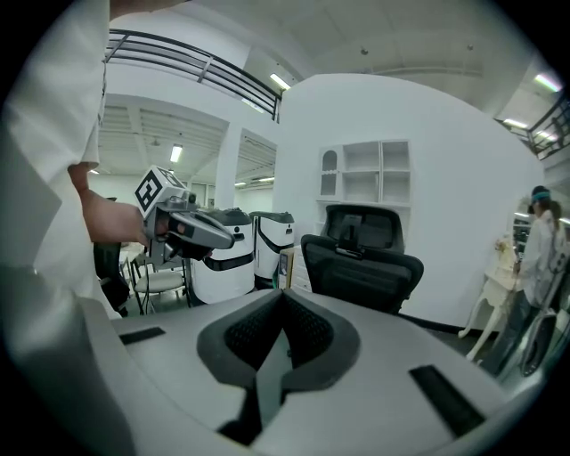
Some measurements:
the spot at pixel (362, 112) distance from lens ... 1.23 m
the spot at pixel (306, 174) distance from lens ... 1.87 m
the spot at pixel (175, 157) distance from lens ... 2.44 m
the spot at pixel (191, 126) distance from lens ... 1.86 m
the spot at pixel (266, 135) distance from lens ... 2.10 m
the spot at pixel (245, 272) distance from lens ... 1.24 m
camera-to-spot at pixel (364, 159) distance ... 1.30 m
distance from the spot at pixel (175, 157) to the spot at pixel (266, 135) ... 2.30 m
